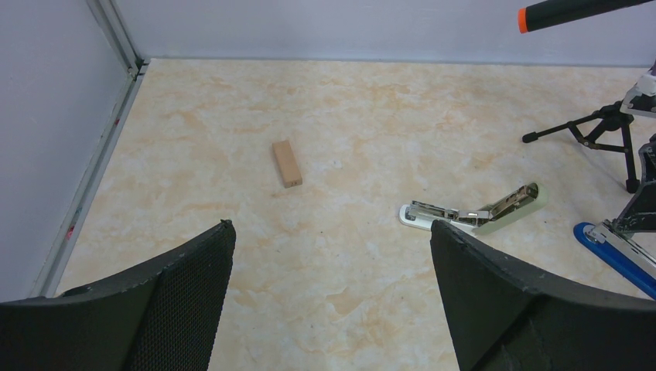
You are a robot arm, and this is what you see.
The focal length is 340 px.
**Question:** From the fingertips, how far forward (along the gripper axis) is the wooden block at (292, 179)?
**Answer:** I'd say 22.4 cm.

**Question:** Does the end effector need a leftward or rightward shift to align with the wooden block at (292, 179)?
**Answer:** Left.

